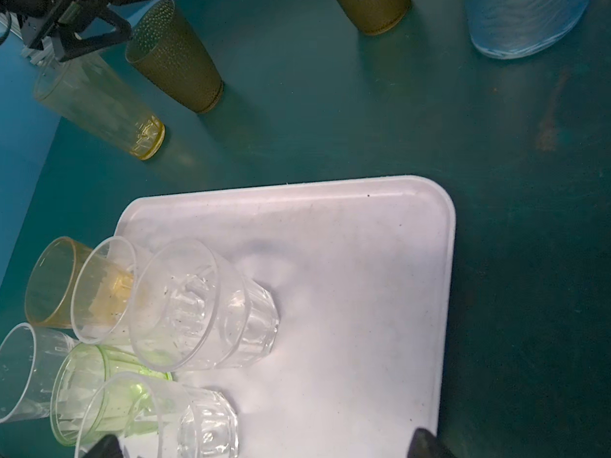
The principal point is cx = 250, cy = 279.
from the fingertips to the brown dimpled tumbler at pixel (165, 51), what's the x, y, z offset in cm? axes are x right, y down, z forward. [-9.6, -25.8, 25.0]
